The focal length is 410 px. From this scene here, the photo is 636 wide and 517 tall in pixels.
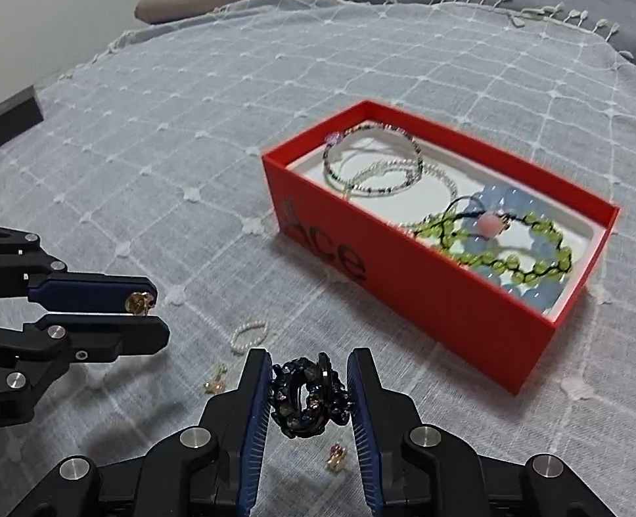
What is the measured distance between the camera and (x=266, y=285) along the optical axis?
0.759ft

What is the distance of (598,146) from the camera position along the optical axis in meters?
0.301

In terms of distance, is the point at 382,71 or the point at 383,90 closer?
the point at 383,90

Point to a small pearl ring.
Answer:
(248, 334)

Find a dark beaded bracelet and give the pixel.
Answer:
[309, 393]

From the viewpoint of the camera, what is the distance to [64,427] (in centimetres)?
17.3

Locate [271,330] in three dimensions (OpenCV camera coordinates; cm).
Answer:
(-2.4, 3.8, 20.8)

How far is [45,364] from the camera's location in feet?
0.379

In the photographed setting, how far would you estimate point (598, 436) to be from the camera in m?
0.140

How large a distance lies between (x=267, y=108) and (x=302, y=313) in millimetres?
265

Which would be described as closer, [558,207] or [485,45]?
[558,207]

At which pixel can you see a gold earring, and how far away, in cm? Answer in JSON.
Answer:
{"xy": [217, 379], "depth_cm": 19.1}

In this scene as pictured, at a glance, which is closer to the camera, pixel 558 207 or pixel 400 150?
pixel 558 207

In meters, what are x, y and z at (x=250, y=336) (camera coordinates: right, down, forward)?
(-0.035, 0.041, 0.207)

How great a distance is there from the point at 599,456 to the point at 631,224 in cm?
18.1

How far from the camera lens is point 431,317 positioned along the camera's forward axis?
18.6 cm

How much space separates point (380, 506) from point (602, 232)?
0.576 feet

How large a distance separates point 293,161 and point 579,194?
166 mm

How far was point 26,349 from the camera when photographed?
111mm

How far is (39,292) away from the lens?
0.474ft
